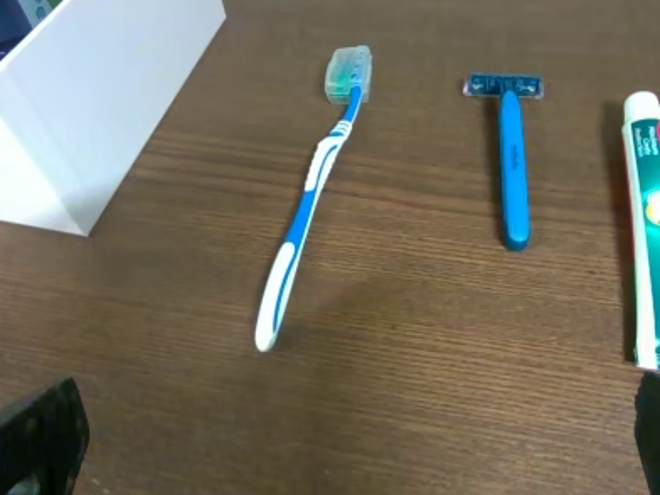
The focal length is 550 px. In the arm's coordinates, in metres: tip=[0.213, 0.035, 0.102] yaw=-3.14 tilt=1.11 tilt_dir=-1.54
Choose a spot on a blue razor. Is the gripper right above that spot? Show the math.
Blue razor: pixel (510, 86)
Going straight down, the gripper lands: below the picture
Error right in the picture ≈ 0.085 m
Error up in the picture ≈ 0.214 m
Picture right, in the arm's axes = (cos(yaw), sin(yaw)) = (cos(-3.14), sin(-3.14)) = (-1.000, -0.002)
Picture up, in the arm's axes = (-sin(yaw), cos(yaw)) = (0.002, -1.000)
Move = error right · picture right + error up · picture up = 0.085 · (-1.000, -0.002) + 0.214 · (0.002, -1.000) = (-0.085, -0.214) m
Target = tip + move = (0.213, 0.035) + (-0.085, -0.214) = (0.128, -0.179) m
Distance to move = √((-0.085)² + (-0.214)²) = 0.230 m
Lined up (within 0.02 m)? 0.230 ≥ 0.02, so no
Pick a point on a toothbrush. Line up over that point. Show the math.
Toothbrush: pixel (349, 64)
Going straight down, the gripper lands: below the picture
Error right in the picture ≈ -0.006 m
Error up in the picture ≈ 0.231 m
Picture right, in the arm's axes = (cos(yaw), sin(yaw)) = (cos(-3.14), sin(-3.14)) = (-1.000, -0.002)
Picture up, in the arm's axes = (-sin(yaw), cos(yaw)) = (0.002, -1.000)
Move = error right · picture right + error up · picture up = -0.006 · (-1.000, -0.002) + 0.231 · (0.002, -1.000) = (0.006, -0.231) m
Target = tip + move = (0.213, 0.035) + (0.006, -0.231) = (0.219, -0.196) m
Distance to move = √(0.006² + (-0.231)²) = 0.231 m
Lined up already (within 0.02 m)? 0.231 ≥ 0.02, so no
